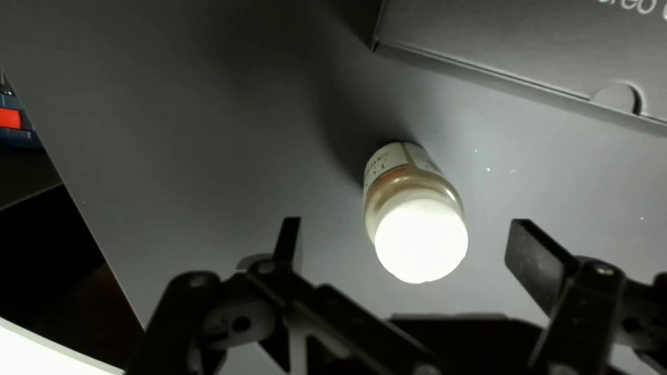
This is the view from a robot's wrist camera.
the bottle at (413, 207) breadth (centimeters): 5
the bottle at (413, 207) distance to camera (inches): 6
